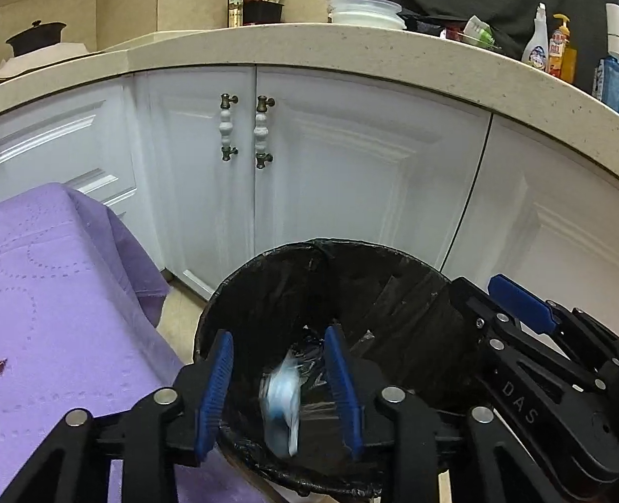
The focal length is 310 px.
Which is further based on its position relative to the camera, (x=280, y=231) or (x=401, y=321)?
(x=280, y=231)

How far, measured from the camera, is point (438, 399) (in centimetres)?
27.7

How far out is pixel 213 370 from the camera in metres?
0.09

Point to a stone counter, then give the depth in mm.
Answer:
(374, 51), 285 mm

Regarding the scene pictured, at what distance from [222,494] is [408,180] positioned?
1.236 feet

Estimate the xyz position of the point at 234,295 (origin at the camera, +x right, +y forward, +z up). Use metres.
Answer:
(-0.074, 0.297, -0.044)

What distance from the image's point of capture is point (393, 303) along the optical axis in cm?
34.4

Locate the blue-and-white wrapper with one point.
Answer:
(282, 403)

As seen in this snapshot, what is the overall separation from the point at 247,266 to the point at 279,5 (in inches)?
37.76

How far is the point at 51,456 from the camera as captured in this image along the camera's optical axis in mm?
40

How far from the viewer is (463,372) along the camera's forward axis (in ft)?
0.85

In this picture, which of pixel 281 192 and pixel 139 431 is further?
pixel 281 192

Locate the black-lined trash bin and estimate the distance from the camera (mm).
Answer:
(259, 276), 324 mm

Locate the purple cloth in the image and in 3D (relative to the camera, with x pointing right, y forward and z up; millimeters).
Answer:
(64, 306), at (-154, 146, -34)

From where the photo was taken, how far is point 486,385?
3.73 inches

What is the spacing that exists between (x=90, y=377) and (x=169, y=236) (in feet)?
2.51

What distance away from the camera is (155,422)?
61mm

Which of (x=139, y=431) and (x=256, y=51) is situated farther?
(x=256, y=51)

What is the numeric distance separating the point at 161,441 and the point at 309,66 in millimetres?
424

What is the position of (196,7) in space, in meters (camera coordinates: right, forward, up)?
(-0.309, 0.649, 0.735)

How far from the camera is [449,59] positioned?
245 mm
